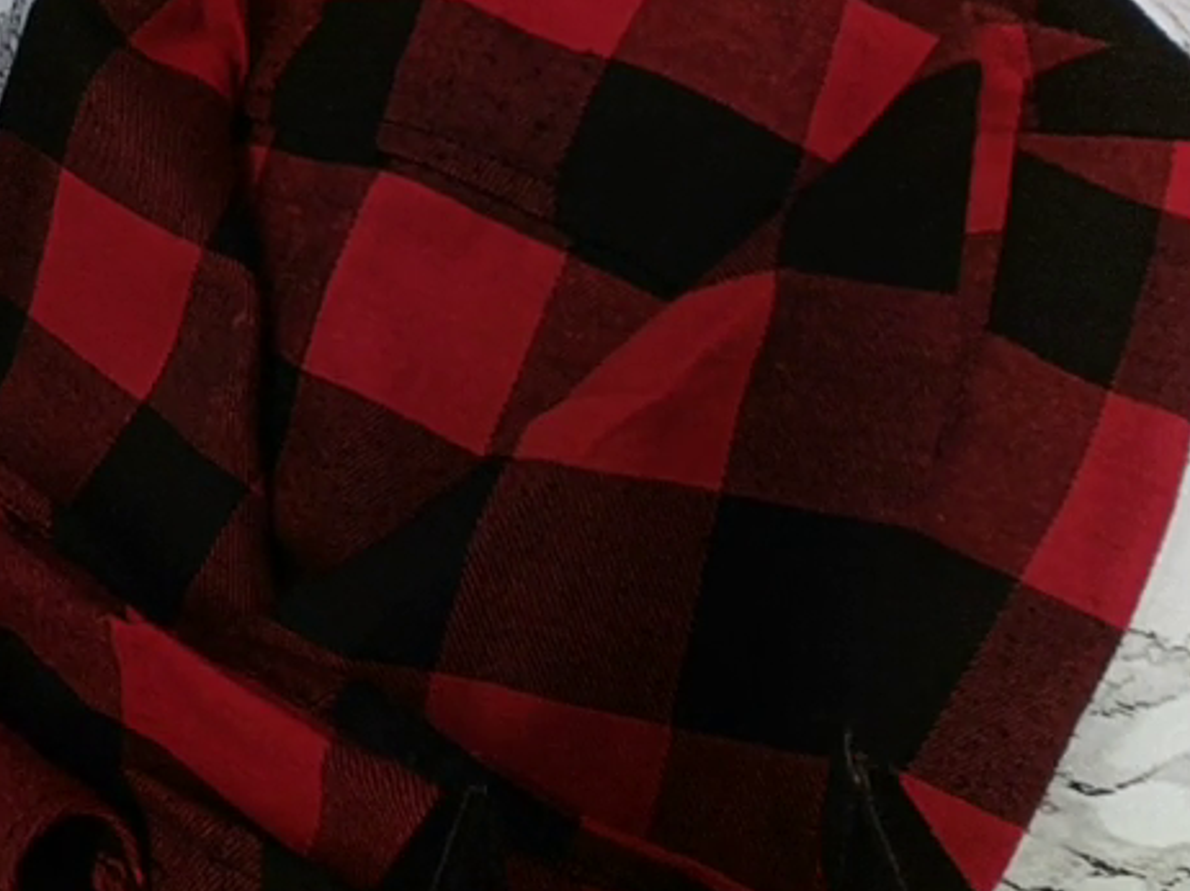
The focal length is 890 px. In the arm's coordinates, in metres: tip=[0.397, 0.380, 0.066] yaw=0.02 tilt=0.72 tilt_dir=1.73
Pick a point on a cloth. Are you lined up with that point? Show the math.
Cloth: at (683, 88)
Where the gripper would land if lowered vertically: (670, 767)
Error right in the picture ≈ 0.005 m
Error up in the picture ≈ 0.118 m
Picture right, in the arm's axes = (cos(yaw), sin(yaw)) = (cos(0.02), sin(0.02)) = (1.000, 0.020)
Picture up, in the arm's axes = (-sin(yaw), cos(yaw)) = (-0.020, 1.000)
Move = error right × picture right + error up × picture up = 0.005 × (1.000, 0.020) + 0.118 × (-0.020, 1.000) = (0.003, 0.118) m
New position = tip + move = (0.397, 0.380) + (0.003, 0.118) = (0.400, 0.498) m
Distance to move = √(0.003² + 0.118²) = 0.118 m
Lined up (within 0.02 m)? 0.118 ≥ 0.02, so no
